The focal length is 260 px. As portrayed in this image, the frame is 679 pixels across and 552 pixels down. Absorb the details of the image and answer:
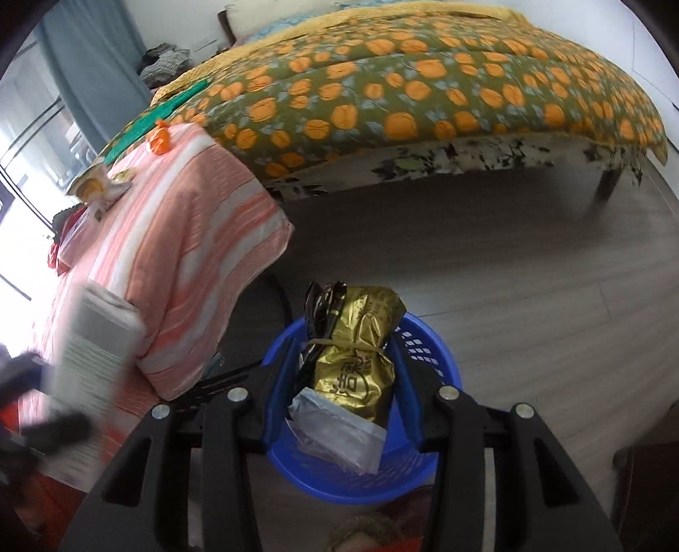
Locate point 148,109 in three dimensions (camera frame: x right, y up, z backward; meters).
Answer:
(-0.794, 0.702, -0.707)

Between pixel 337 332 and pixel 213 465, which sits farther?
pixel 337 332

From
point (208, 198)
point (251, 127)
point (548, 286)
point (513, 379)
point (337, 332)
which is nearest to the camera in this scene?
point (337, 332)

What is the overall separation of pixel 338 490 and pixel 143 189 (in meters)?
0.42

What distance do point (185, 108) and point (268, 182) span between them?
0.28m

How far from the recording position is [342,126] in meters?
0.37

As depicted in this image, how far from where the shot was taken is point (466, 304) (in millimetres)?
537

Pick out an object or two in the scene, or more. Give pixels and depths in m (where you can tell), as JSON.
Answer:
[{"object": "blue basket", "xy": [408, 477], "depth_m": 0.227}, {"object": "orange-patterned cover", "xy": [426, 84], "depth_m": 0.320}, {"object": "gold foil packet", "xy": [360, 366], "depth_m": 0.098}, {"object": "orange wrapper", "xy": [159, 140], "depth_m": 0.273}, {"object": "pink striped cloth", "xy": [178, 238], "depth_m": 0.219}, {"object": "carton", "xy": [93, 371]}]

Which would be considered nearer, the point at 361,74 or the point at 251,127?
the point at 361,74

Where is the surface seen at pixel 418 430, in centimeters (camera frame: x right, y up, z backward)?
(2.3, -4.5, -6.5)

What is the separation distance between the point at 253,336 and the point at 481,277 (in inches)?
22.89

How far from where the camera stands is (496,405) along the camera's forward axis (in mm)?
414

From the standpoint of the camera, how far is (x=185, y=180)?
22.4cm

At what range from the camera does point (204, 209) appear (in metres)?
0.25

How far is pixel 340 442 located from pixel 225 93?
563 millimetres

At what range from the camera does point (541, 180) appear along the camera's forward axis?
645 millimetres

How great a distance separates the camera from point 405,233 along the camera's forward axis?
67.3 cm

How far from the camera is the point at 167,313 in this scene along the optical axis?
22.4 centimetres
